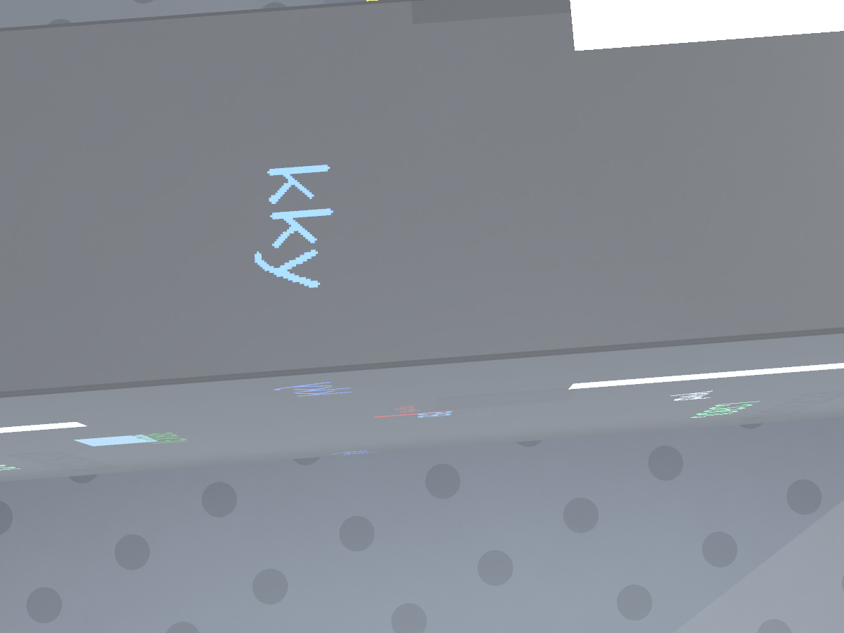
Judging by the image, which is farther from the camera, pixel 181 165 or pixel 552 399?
pixel 552 399

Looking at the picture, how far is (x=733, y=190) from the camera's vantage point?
235mm

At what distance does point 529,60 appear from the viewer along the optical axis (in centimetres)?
23.8

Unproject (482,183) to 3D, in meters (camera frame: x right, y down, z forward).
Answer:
(0.009, -0.019, 0.235)

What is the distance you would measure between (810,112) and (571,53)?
0.117ft

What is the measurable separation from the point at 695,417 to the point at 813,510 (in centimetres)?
5.9

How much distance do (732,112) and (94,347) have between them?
98mm

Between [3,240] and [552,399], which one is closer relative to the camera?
[3,240]

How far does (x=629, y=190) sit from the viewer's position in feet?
0.77

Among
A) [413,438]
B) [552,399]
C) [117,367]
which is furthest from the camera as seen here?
[413,438]

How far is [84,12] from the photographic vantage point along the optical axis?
439 mm

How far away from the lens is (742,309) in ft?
0.76

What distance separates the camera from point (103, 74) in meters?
0.24

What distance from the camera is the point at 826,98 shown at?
0.777ft

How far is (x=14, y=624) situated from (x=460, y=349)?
0.23 m

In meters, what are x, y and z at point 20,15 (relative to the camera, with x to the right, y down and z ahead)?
(-0.108, -0.081, 0.439)

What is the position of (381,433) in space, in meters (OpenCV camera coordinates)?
(-0.009, 0.026, 0.356)

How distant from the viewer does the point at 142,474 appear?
421mm

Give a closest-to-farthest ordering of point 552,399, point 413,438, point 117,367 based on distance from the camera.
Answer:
1. point 117,367
2. point 552,399
3. point 413,438

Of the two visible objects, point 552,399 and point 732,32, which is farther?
point 552,399

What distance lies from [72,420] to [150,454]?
0.302 feet

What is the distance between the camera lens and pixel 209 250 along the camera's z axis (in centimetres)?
23.3

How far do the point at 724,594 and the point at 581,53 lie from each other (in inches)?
8.55
